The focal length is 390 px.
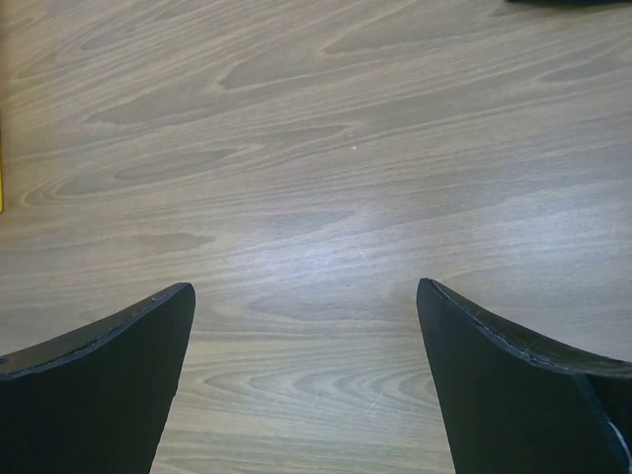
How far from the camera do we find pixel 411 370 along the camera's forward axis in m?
0.287

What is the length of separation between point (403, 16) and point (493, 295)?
0.229m

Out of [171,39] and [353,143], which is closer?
[353,143]

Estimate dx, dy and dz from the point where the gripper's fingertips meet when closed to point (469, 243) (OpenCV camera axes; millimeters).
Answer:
(114, -17, 129)

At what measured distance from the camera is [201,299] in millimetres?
362

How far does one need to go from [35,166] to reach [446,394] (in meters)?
0.540

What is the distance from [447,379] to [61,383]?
3.89 inches

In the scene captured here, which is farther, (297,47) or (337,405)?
(297,47)

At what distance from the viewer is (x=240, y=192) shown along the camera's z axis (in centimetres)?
35.5

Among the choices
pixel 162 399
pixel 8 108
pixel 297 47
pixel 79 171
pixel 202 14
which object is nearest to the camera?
pixel 162 399

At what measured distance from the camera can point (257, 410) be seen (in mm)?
332

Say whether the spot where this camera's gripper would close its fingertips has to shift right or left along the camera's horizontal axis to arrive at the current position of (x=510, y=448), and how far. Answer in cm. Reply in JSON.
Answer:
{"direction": "right", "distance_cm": 4.4}

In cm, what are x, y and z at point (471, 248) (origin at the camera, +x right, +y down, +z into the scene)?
(11.0, 0.6, 27.8)

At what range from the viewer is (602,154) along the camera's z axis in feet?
0.827

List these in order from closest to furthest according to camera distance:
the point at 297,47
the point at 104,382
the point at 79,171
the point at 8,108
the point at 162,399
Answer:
the point at 104,382, the point at 162,399, the point at 297,47, the point at 79,171, the point at 8,108

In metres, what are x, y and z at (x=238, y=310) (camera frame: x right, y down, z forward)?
(-0.070, 0.063, 0.346)

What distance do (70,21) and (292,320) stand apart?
0.457 metres

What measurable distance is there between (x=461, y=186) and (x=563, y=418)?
0.242 m

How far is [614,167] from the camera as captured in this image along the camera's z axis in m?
0.249

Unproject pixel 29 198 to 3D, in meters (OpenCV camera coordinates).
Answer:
(-0.352, -0.050, 0.470)

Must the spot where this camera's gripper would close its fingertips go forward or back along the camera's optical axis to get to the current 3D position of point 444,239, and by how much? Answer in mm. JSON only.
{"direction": "forward", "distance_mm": 136}

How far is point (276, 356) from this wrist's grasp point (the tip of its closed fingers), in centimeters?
19.9

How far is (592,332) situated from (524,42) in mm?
204

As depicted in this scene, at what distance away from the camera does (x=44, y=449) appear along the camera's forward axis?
0.070 meters

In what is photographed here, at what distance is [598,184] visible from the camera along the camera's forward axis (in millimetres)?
252

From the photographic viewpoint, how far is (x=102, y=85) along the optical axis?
438 millimetres

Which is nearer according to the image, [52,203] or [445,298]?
[445,298]
